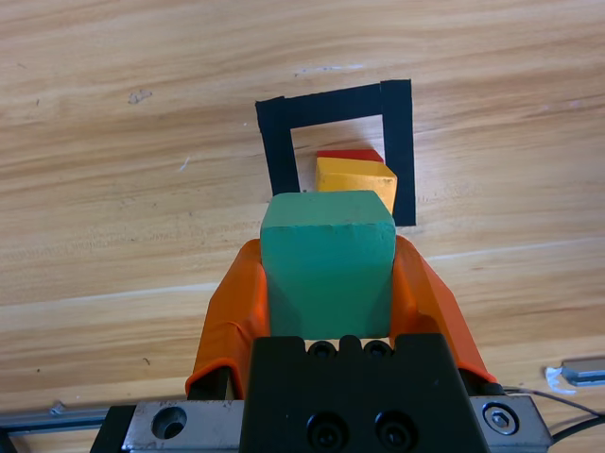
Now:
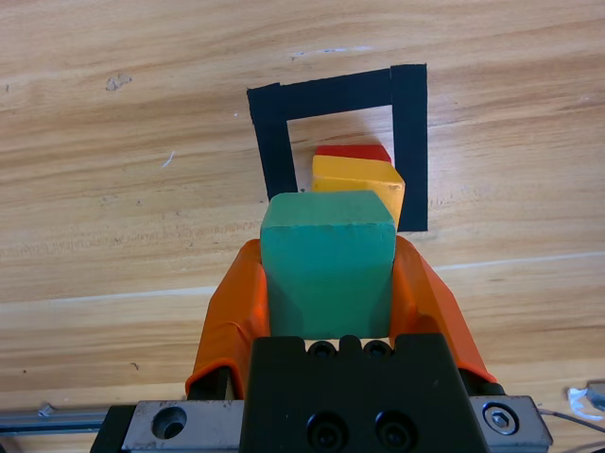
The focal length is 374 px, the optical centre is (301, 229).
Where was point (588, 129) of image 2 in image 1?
[548, 134]
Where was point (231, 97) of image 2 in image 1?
[241, 109]
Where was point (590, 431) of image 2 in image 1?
[567, 408]
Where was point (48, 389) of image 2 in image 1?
[61, 387]
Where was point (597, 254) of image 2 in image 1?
[563, 243]
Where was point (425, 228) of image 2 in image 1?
[414, 223]
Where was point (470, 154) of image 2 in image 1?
[450, 156]
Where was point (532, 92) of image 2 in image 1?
[500, 102]
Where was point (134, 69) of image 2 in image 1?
[155, 85]
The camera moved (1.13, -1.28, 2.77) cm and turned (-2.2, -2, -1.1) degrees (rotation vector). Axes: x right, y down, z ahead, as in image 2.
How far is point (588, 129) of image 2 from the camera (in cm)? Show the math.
Same point in image 1: (548, 134)
Lens distortion: small
Without the rotation = (548, 134) rotated by (2.2, 2, 1.1) degrees = (572, 121)
Parallax in x = 572 - 588 = -16 px
Pixels from centre = 572 - 301 = 271 px
Depth = (focal length * move right - pixels from centre * move ahead) / parallax = (374 * 1.13 - 271 * 2.77) / (-16) = (422.62 - 750.67) / (-16) = -328.05 / (-16) = 20.5 cm
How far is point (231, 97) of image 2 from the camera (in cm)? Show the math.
Same point in image 1: (241, 109)
Lens distortion: small
Without the rotation = (241, 109) rotated by (2.2, 2, 1.1) degrees = (256, 93)
Parallax in x = 256 - 231 = 25 px
Pixels from centre = 256 - 301 = -45 px
Depth = (focal length * move right - pixels from centre * move ahead) / parallax = (374 * 1.13 - (-45) * 2.77) / 25 = (422.62 - (-124.65)) / 25 = 547.27 / 25 = 21.9 cm
